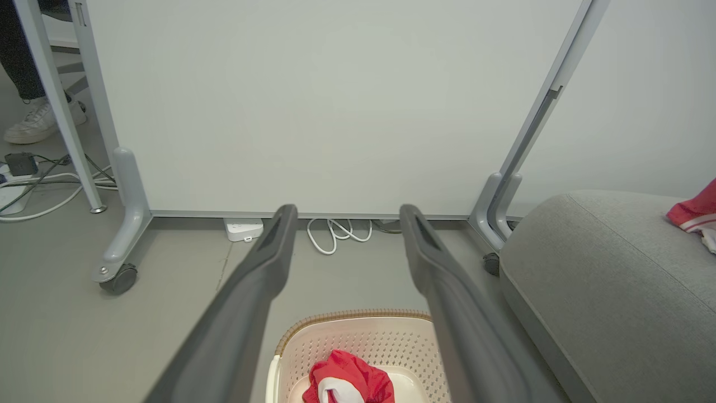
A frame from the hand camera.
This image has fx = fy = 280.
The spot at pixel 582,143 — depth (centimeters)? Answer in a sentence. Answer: The camera is 79.7 cm from the spot at pixel 582,143.
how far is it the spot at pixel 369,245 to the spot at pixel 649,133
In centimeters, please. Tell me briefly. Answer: About 95.8 cm, straight-line.
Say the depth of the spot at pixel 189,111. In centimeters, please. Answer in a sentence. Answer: That's 55.4 cm.
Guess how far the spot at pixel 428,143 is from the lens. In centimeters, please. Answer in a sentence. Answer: It's roughly 70.5 cm from the lens.
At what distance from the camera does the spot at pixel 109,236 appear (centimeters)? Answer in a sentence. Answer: It's about 67.5 cm away.
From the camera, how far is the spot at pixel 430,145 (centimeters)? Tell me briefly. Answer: Somewhere near 71.0 cm.
